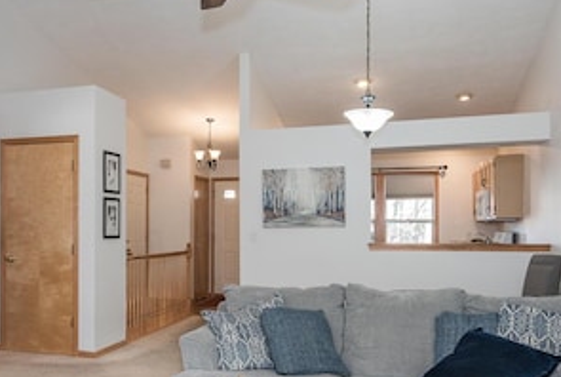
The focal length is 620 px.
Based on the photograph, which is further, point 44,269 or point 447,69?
point 447,69

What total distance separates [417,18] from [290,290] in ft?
10.7

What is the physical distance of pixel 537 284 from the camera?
4.87 meters

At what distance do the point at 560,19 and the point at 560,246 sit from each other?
1.82 metres

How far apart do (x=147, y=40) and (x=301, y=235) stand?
8.28ft

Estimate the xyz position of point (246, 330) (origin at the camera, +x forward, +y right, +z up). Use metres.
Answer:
(3.32, -0.19, -0.77)

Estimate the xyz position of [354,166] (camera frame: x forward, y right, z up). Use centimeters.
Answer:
(598, 66, 19)

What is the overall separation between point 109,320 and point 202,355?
284 centimetres

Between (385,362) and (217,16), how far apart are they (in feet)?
12.4

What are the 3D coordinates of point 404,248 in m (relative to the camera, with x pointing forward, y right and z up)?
(5.81, 1.08, -0.56)

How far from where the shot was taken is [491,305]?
11.2ft

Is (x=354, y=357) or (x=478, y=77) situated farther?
(x=478, y=77)

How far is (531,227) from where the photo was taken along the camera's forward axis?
6.72m

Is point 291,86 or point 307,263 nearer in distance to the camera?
point 307,263

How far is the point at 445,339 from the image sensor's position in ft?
10.8

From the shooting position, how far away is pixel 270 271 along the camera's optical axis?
239 inches

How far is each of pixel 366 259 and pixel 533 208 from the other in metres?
1.96

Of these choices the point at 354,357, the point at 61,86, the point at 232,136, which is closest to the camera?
the point at 354,357

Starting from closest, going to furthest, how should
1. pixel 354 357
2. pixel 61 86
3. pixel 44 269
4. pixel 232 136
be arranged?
pixel 354 357 → pixel 44 269 → pixel 61 86 → pixel 232 136

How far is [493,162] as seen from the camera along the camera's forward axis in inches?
288

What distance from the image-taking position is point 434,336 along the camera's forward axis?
3338 mm

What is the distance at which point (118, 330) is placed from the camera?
5998 mm

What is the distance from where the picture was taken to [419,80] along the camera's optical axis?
7.03 m
